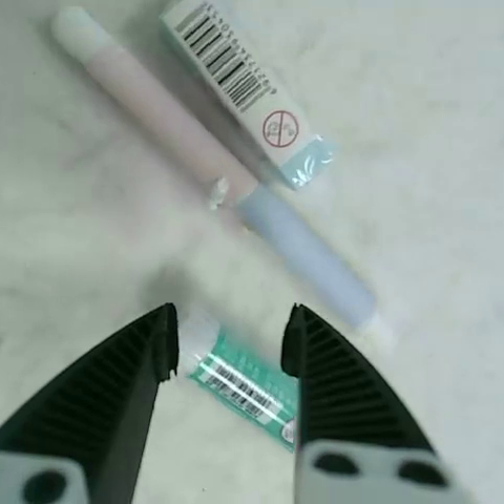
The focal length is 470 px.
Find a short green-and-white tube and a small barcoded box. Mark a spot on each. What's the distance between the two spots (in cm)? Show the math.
Short green-and-white tube: at (247, 390), depth ≈ 14.7 cm
Small barcoded box: at (239, 85), depth ≈ 13.0 cm
Offset across the image ≈ 8.9 cm
Depth offset = 14.7 - 13.0 = 1.7 cm
Distance = √(offset across the image² + depth offset²) = √(8.9² + 1.7²) = 9.1 cm
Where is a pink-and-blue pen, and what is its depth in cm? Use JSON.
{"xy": [192, 147], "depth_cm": 13.9}
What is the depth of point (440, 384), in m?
0.17
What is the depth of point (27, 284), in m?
0.15
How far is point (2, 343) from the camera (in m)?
0.15
